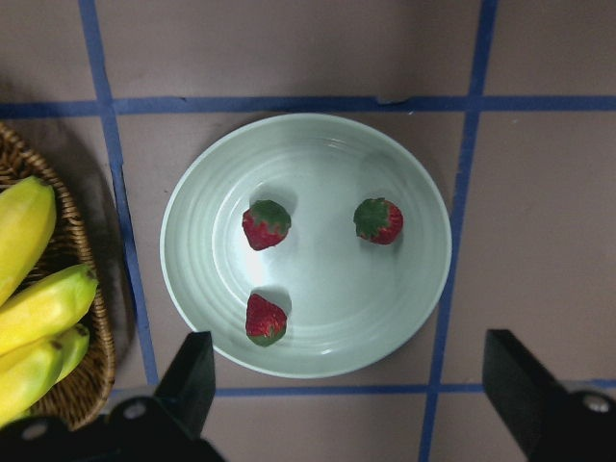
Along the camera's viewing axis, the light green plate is 344 mm out.
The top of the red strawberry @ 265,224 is 33 mm above the countertop.
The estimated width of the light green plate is 196 mm.
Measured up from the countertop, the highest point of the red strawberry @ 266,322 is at 33 mm.
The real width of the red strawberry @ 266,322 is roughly 29 mm.
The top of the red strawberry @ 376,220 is 33 mm above the countertop.
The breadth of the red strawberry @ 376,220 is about 32 mm.
